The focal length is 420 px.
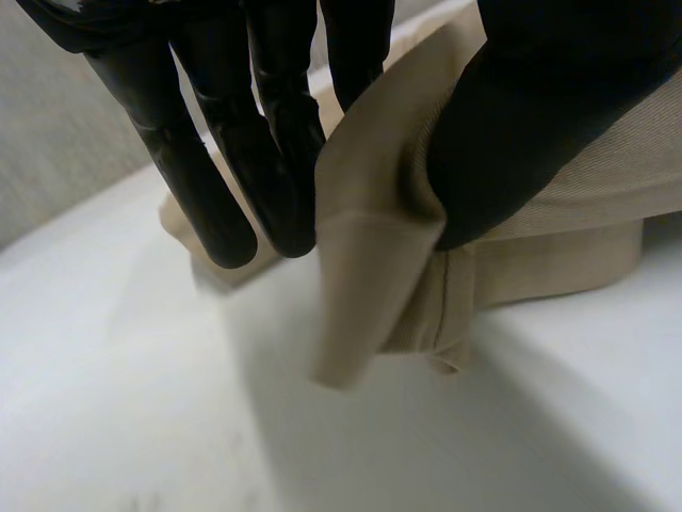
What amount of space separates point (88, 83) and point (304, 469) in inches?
24.16

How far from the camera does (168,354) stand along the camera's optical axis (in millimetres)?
207

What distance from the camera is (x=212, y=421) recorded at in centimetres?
16.4

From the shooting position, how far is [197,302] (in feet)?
0.77

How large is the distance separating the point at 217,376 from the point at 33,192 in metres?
0.58

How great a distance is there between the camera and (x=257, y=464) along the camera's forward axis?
144mm

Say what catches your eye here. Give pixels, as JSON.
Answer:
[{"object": "cloth", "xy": [373, 267]}]

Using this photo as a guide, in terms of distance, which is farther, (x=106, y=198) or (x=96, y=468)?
(x=106, y=198)

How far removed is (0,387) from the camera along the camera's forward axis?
0.24 metres

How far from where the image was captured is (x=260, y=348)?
18.6 centimetres

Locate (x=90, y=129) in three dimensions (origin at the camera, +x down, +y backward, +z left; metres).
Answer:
(-0.182, -0.580, 0.352)

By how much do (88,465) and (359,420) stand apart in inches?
4.54

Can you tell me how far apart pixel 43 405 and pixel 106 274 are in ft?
0.43

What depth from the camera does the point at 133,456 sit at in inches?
6.49

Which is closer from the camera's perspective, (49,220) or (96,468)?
(96,468)

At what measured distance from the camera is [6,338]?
30.2cm

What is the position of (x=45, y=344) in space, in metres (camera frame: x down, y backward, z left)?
(0.054, -0.267, 0.191)
